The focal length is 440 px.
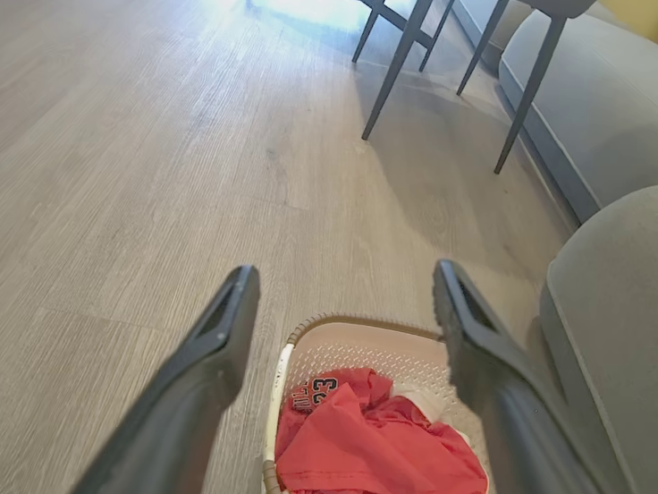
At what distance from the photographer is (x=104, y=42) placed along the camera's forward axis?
3.521 ft

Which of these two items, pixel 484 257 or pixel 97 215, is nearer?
pixel 97 215

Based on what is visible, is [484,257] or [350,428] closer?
[350,428]

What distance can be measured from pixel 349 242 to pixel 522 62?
111.7cm

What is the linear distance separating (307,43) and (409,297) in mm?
1033

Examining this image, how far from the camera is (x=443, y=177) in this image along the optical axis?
1.077m

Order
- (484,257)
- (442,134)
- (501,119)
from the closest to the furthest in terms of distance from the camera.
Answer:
1. (484,257)
2. (442,134)
3. (501,119)

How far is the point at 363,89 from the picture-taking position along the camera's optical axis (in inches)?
51.17

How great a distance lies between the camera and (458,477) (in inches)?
19.80

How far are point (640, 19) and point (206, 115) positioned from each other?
75.33 inches

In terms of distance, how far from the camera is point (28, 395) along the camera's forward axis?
20.17 inches

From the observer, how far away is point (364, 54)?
148.5 centimetres

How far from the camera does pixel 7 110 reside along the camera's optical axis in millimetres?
825

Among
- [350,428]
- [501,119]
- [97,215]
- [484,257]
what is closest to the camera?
[350,428]

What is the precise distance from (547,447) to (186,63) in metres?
1.235

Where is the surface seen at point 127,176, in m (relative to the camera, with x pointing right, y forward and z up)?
(-0.361, 0.793, 0.128)

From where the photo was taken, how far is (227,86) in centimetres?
109.2

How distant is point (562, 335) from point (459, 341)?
67.7 centimetres

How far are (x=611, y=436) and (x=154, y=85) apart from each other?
1086 millimetres

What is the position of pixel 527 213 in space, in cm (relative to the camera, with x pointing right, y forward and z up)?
(50.1, 106.8, 8.6)

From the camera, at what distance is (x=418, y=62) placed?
157.9 centimetres

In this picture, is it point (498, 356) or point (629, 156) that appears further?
point (629, 156)

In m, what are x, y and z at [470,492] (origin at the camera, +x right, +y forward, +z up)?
(0.158, 0.490, -0.275)
